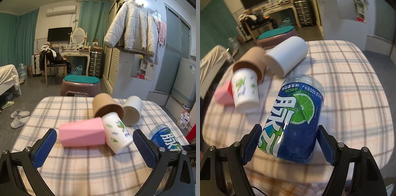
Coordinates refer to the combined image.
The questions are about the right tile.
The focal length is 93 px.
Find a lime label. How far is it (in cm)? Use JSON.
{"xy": [295, 120], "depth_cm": 9.0}
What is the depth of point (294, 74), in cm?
22.3
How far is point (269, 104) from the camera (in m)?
0.201
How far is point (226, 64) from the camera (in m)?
1.520
